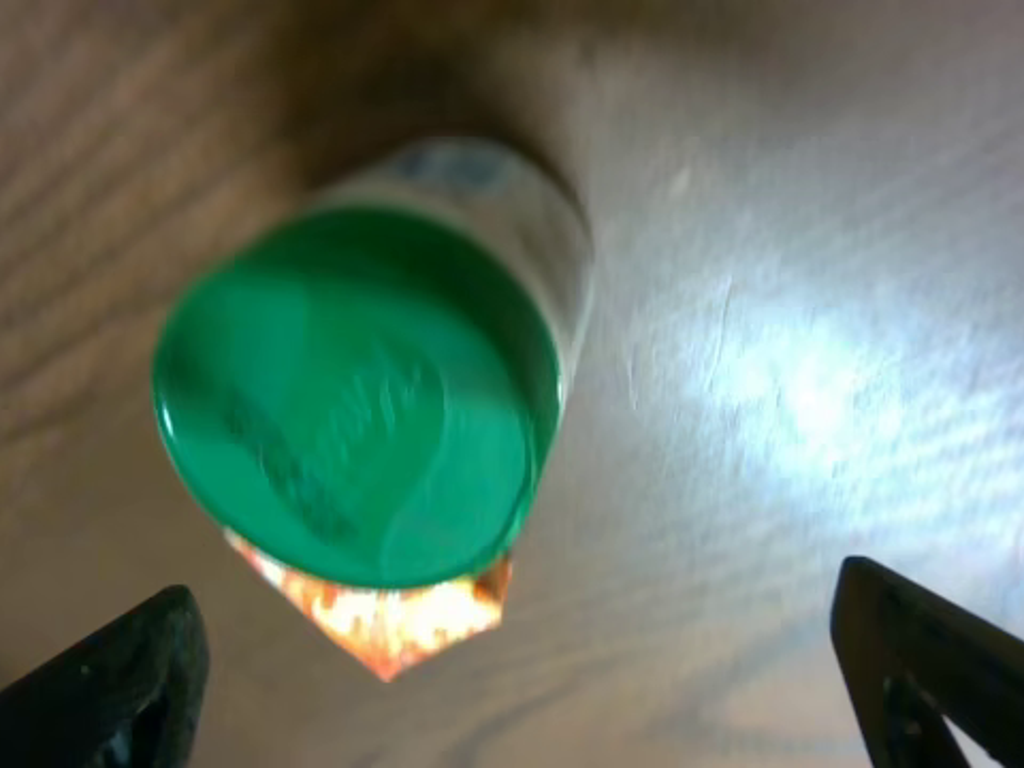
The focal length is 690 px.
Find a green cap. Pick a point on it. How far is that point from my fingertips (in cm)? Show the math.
Where the fingertips would meet: at (499, 635), depth ≈ 9.5 cm
Green cap: at (359, 370), depth ≈ 10.2 cm
Forward = object depth - fingertip depth = 10.2 - 9.5 = 0.7 cm
Right of the fingertips ≈ -2.1 cm
Down from the fingertips ≈ -3.6 cm
Distance = sqrt(forward^2 + right^2 + down^2) = sqrt(0.7^2 + (-2.1)^2 + (-3.6)^2) = 4.2 cm
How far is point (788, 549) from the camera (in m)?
0.20
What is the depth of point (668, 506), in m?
0.20
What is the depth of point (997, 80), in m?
0.14
